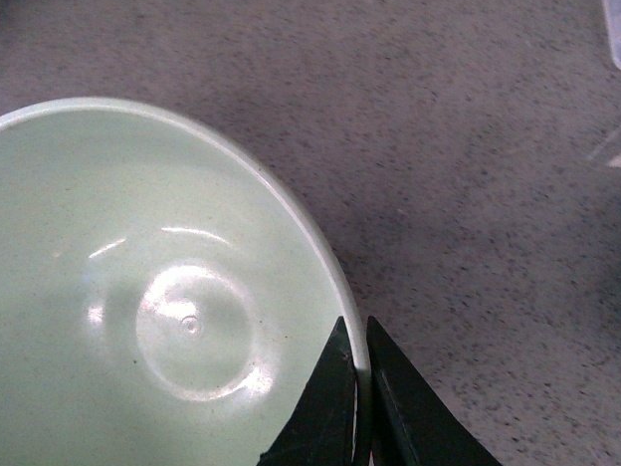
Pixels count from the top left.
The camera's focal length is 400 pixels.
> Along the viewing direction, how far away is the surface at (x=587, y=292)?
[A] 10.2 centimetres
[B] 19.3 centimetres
[B]
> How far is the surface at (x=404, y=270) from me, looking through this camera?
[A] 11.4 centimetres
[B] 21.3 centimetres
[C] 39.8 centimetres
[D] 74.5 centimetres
[B]
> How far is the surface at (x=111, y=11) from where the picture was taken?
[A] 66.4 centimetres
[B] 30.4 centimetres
[B]
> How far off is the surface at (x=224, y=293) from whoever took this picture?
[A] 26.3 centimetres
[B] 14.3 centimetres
[B]
